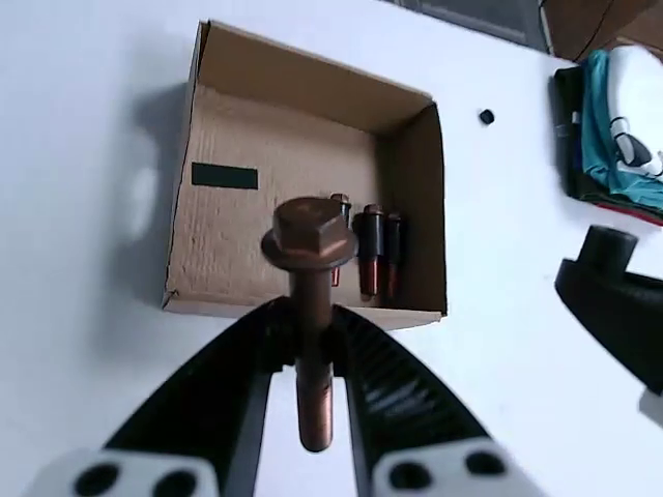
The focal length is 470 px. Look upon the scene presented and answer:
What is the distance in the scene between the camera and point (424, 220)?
1.267ft

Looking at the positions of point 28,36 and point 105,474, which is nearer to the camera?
point 105,474

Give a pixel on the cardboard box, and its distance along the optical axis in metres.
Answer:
[312, 72], 0.357 metres

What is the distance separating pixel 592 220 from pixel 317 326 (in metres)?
0.510

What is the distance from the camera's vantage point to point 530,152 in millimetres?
524

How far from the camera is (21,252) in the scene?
29.4 centimetres

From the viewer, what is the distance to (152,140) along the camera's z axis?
351mm

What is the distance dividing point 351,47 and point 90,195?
11.15 inches

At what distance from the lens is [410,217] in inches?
15.71

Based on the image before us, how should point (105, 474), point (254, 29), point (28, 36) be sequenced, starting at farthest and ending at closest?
point (254, 29) → point (28, 36) → point (105, 474)

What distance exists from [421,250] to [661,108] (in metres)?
0.379

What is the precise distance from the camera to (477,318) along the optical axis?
1.387ft

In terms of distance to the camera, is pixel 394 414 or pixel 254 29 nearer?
pixel 394 414

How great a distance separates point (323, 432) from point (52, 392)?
219 mm

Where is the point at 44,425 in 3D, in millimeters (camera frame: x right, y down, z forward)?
(-167, 102, 271)

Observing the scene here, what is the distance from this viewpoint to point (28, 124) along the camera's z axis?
0.319 m

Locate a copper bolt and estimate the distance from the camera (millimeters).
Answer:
[312, 250], 110 millimeters

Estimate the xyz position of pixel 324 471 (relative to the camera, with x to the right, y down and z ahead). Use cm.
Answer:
(-0.5, 15.5, 32.6)

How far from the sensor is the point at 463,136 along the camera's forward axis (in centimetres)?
48.8
